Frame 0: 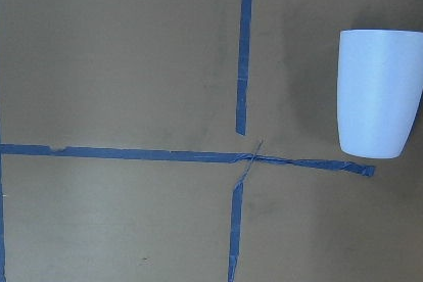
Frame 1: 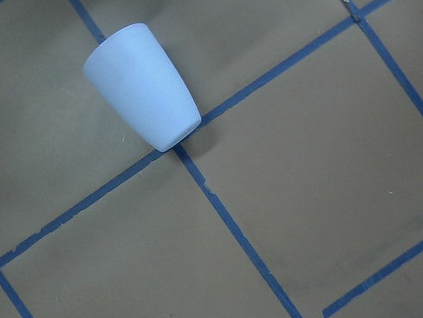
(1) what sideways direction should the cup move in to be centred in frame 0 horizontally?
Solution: Left.
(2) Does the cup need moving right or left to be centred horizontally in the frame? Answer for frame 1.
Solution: Right.
